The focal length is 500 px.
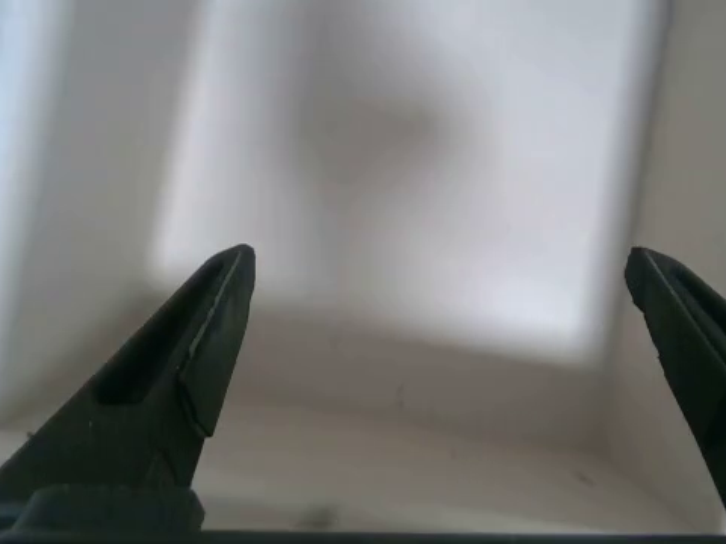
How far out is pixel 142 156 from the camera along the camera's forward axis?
0.306 meters

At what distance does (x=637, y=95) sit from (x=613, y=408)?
21.9 cm

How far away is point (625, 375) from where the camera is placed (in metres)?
0.307

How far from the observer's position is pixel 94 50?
244 millimetres

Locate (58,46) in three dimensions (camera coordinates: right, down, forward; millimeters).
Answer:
(-131, -98, 224)

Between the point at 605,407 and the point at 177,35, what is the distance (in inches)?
14.52

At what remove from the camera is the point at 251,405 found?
1.068ft

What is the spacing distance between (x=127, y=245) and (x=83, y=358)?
2.76 inches

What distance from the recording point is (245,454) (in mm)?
259

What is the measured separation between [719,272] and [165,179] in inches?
13.21

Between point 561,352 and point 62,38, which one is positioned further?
point 561,352

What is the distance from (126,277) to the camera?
12.53 inches

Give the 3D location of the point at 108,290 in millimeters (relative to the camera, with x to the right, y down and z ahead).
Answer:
(-148, 11, 302)

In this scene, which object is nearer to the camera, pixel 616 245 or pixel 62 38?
pixel 62 38

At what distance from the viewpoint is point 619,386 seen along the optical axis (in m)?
0.311

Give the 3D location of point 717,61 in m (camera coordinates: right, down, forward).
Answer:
(0.203, -0.121, 0.262)

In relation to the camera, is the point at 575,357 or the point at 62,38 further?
the point at 575,357

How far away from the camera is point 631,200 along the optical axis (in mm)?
328

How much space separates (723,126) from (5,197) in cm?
35.0

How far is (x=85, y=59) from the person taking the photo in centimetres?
23.9

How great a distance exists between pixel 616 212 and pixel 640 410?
0.133 m
